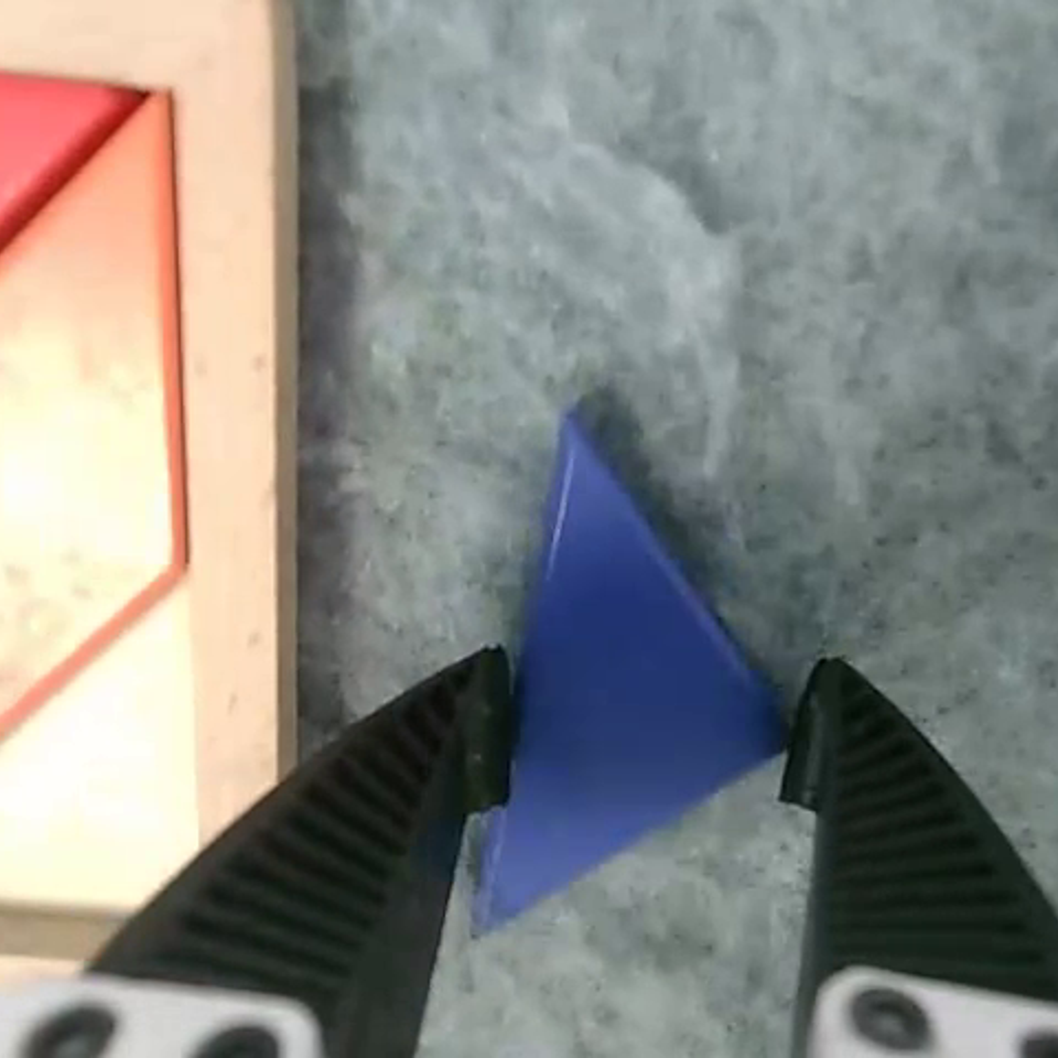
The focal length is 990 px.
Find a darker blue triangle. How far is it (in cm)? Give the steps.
Pixel: (624, 693)
Opposite edges: (517, 672), (783, 724)
Span in the image = sqrt((783 - 517)**2 + (724 - 672)**2) = 271 px
Physical span ~ 3.2 cm
Distance from the camera = focal length * physical span / span in the image = 990 * 3.2 / 271 = 11.7 cm
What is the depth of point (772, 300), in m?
0.112
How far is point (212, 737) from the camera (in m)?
0.116
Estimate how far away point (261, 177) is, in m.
0.099
